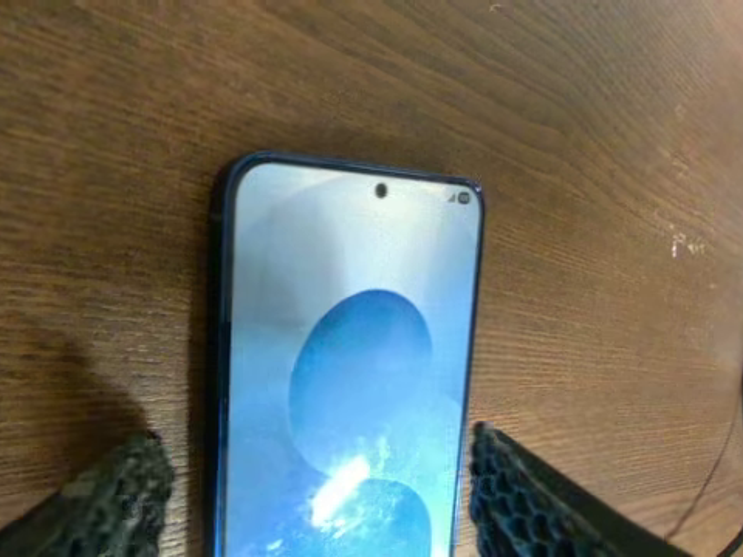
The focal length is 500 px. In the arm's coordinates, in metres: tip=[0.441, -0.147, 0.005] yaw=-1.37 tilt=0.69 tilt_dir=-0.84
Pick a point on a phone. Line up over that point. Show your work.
Phone: at (344, 356)
Where the gripper would land: (281, 432)
Error right in the picture ≈ 0.016 m
Error up in the picture ≈ 0.013 m
Picture right, in the arm's axes = (cos(yaw), sin(yaw)) = (cos(-1.37), sin(-1.37)) = (0.199, -0.980)
Picture up, in the arm's axes = (-sin(yaw), cos(yaw)) = (0.980, 0.199)
Move = error right * picture right + error up * picture up = 0.016 * (0.199, -0.980) + 0.013 * (0.980, 0.199) = (0.016, -0.013) m
Target = tip + move = (0.441, -0.147) + (0.016, -0.013) = (0.457, -0.160) m
Length of the move = sqrt(0.016^2 + (-0.013)^2) = 0.021 m
Already lined up (within 0.02 m)? 0.021 >= 0.02, so no
